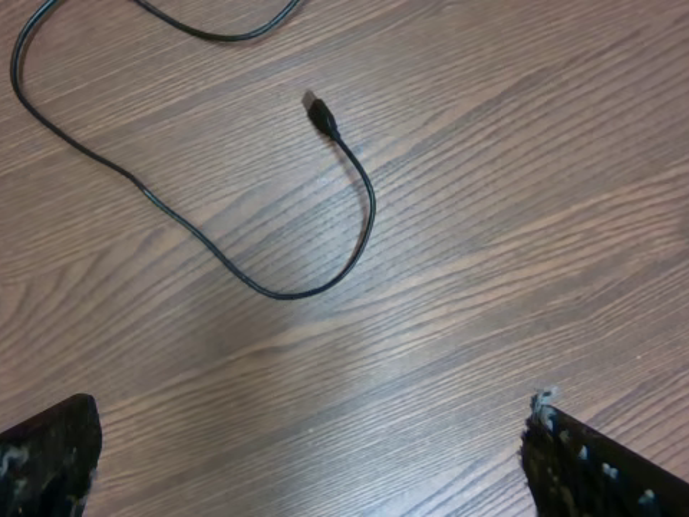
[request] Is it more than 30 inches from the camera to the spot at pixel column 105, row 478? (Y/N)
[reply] N
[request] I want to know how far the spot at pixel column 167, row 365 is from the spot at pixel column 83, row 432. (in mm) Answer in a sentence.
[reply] Going straight from the spot at pixel column 167, row 365 to the spot at pixel column 83, row 432 covers 311 millimetres.
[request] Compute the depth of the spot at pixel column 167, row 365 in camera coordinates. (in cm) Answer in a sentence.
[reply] Relative to the camera, the spot at pixel column 167, row 365 sits at a depth of 37.6 centimetres.
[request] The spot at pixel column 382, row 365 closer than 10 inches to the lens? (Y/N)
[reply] N
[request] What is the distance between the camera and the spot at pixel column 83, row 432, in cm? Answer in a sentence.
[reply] The camera sees the spot at pixel column 83, row 432 at a depth of 8.6 centimetres.
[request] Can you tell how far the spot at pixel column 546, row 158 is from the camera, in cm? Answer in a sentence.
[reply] The spot at pixel column 546, row 158 sits 41.1 centimetres from the camera.
